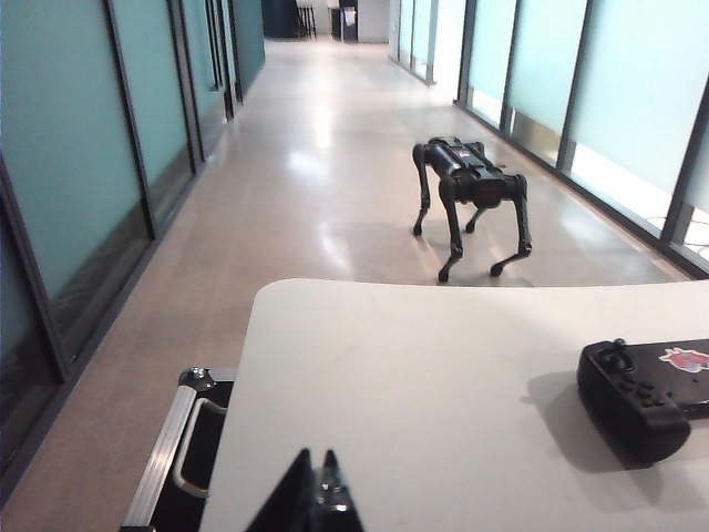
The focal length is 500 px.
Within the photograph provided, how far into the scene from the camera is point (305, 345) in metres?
0.491

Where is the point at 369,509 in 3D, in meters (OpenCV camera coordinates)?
(0.004, 0.161, 0.337)

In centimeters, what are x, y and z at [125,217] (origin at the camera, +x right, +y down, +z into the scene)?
(-90.2, -18.7, 191.1)

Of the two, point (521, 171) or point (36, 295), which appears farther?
point (521, 171)

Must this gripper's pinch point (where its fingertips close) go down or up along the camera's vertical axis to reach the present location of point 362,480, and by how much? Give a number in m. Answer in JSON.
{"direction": "down", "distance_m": 0.113}

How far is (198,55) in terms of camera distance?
3.146 metres

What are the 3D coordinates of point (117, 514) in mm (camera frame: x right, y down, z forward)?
(-530, 534, 1088)

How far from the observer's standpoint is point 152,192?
222.7 centimetres

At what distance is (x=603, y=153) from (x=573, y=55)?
665 millimetres

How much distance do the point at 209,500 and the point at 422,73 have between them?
20.502 feet

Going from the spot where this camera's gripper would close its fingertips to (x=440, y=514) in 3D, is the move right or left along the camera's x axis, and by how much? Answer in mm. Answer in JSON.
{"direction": "right", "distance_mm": 60}

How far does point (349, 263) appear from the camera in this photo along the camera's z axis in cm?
212.9

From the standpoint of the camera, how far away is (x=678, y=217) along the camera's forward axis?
7.098ft

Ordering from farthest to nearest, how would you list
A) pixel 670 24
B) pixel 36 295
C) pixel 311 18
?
1. pixel 311 18
2. pixel 670 24
3. pixel 36 295

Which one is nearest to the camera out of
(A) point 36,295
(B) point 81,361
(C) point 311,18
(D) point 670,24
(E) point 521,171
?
(A) point 36,295

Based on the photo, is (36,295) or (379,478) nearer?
(379,478)

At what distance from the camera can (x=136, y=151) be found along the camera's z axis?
201.8cm

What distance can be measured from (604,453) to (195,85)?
319.5 centimetres

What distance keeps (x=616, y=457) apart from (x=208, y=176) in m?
2.991

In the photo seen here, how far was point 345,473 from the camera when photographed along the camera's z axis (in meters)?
0.361

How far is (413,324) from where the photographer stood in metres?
0.528

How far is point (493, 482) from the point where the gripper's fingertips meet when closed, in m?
0.306

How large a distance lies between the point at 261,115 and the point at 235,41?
665 millimetres

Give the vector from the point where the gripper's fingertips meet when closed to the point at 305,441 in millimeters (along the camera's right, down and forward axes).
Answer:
(-36, 96, 291)

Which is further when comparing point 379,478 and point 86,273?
point 86,273

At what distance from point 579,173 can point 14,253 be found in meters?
2.843

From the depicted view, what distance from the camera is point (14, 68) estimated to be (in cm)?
120.4
